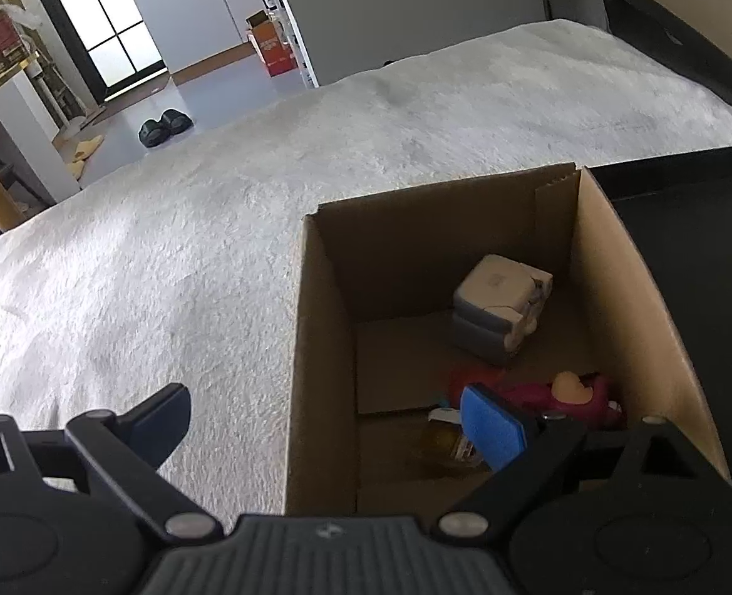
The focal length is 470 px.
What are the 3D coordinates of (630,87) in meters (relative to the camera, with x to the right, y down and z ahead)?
(0.298, -0.225, 0.417)

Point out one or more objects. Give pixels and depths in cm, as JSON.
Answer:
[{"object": "pink toy", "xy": [564, 393], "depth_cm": 20.4}, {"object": "white fluffy cover", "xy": [144, 235], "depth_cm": 47.3}, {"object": "yellowish bottle", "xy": [449, 442], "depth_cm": 21.3}, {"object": "cardboard box", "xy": [317, 349], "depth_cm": 20.0}]

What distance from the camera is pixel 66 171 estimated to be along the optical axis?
5.141 ft

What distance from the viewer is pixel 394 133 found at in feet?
1.560

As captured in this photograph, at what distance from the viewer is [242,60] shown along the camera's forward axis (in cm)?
222.0

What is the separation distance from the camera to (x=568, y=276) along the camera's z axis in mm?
261

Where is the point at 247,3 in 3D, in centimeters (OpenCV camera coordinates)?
(-60.5, -157.2, 207.9)

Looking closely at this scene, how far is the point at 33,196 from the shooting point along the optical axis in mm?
1356

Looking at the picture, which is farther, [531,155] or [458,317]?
[531,155]

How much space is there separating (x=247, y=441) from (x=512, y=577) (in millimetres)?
238

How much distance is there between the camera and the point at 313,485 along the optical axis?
0.162 m

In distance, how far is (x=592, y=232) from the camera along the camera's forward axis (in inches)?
8.49

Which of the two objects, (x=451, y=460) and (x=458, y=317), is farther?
(x=458, y=317)

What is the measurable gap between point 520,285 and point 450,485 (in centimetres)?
10.6

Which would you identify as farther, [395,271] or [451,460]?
[395,271]

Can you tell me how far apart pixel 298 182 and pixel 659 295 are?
375 millimetres

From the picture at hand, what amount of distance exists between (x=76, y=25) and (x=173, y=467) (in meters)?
3.197

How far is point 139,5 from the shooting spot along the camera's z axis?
76.03 inches
